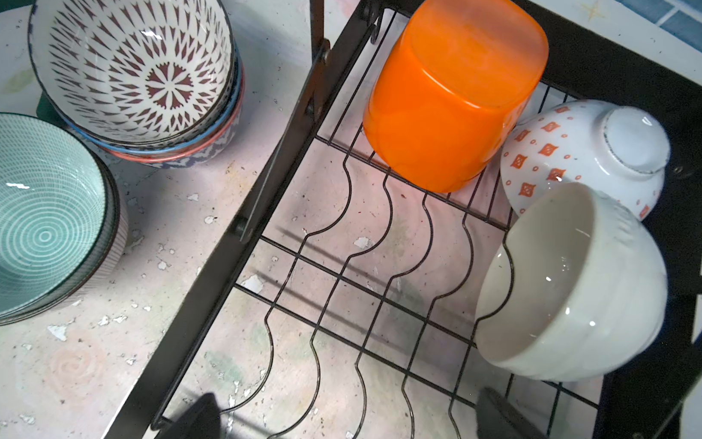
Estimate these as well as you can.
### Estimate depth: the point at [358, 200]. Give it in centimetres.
Roughly 25.2 centimetres.

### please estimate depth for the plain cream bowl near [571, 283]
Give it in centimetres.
Approximately 13.8 centimetres.

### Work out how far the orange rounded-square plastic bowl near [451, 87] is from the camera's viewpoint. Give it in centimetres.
It's roughly 17.3 centimetres from the lens.

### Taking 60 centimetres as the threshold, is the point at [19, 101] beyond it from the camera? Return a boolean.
False

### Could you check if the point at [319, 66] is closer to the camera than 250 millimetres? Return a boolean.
True

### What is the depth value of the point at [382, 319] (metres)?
Depth: 0.226 metres.

